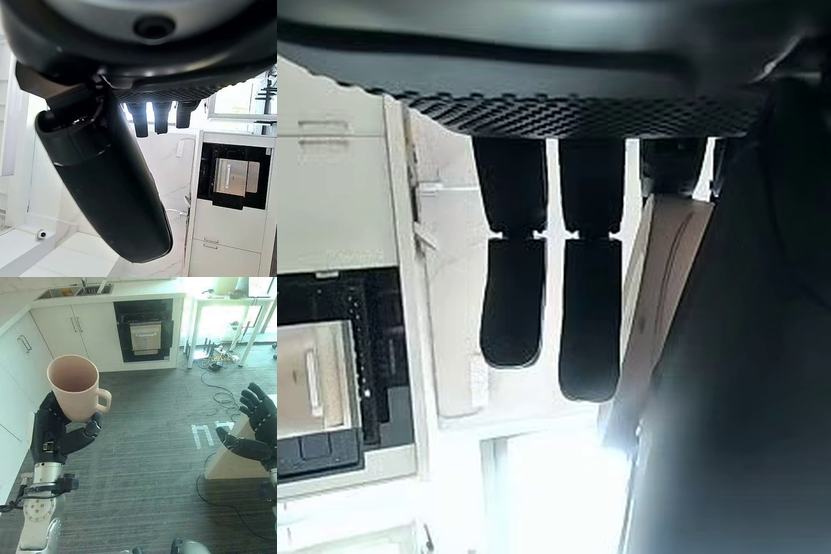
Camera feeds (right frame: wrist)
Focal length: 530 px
please estimate depth for the point at (814, 452)
Give it in cm. 7.2 cm
is the point at (697, 92) behind the point at (497, 291) depth-wise
(Y/N) N
Which is closer to where the photo was taken from, the point at (312, 366) or the point at (666, 345)? the point at (666, 345)
Work out how far the point at (642, 111) is from the camera's viewpoint. Give it in cm. 8.3 cm
